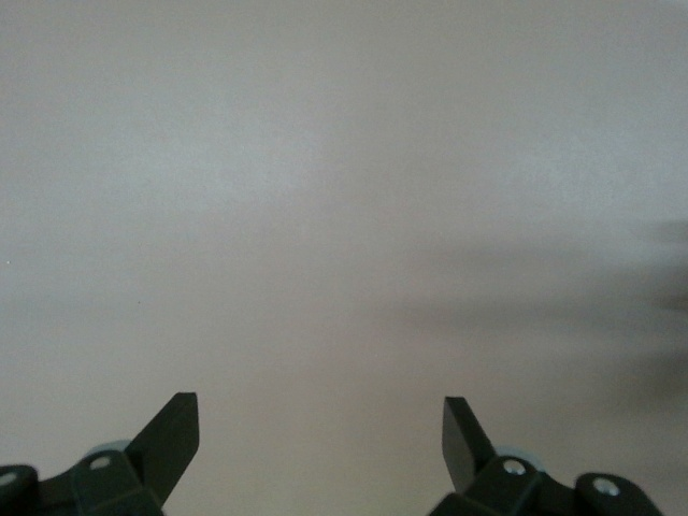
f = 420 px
How far is pixel (171,406) from where the picture was taken? Roughly is fine. 0.14 m
What distance separates pixel (644,220) from the camera? Roughly is fine. 0.58 m
Taking depth into account, what's the distance between pixel (309,47) and pixel (555,39)? Roughly is fine. 0.33 m
What's the distance between pixel (171,406) and pixel (296,57)? Roughly is fine. 0.53 m
Can you tell how far pixel (309,47) is from the camera? Roughly is fine. 0.55 m
Find the depth of pixel (296,57). Roughly is fine. 0.56 m
